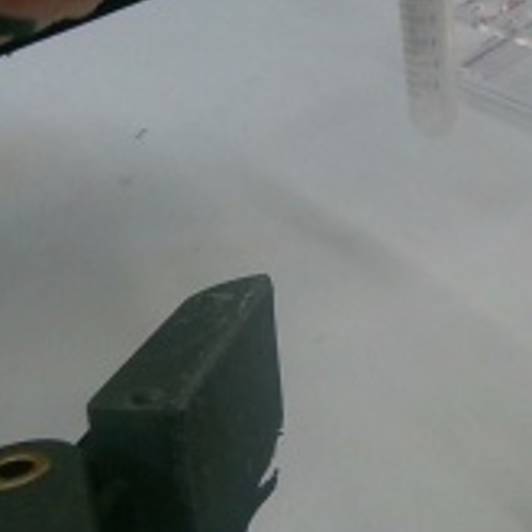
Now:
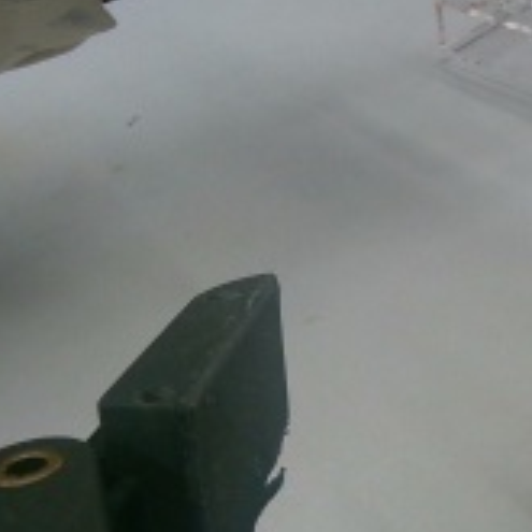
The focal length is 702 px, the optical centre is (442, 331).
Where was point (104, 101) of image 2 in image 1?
[113, 112]
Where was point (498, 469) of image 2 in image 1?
[507, 492]
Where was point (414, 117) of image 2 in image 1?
[423, 132]
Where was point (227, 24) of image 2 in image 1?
[235, 35]
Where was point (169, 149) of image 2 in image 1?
[177, 162]
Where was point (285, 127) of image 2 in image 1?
[293, 140]
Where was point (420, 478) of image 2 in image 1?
[430, 501]
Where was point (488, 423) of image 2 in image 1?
[498, 446]
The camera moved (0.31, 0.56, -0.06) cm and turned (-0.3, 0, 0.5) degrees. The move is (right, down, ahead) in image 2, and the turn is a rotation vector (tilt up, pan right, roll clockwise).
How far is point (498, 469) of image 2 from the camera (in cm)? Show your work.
In image 1: (507, 492)
Lens distortion: small
With the camera's turn undone = (507, 492) rotated by (0.3, 0, -0.5) degrees = (508, 488)
Parallax in y = 488 − 469 = 19 px
Pixels from centre = 488 − 331 = 157 px
Depth = (focal length × move down − pixels from centre × move ahead) ÷ parallax = (702 × 0.56 − 157 × (-0.06)) ÷ 19 = (393.12 − (-9.42)) ÷ 19 = 402.54 ÷ 19 = 21.2 cm
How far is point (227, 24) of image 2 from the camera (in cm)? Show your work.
In image 1: (235, 35)
Lens distortion: small
With the camera's turn undone = (235, 35) rotated by (0.3, 0, -0.5) degrees = (232, 32)
Parallax in y = 32 − 24 = 8 px, too small to triangulate
Estimated depth ≈ 41.5 cm
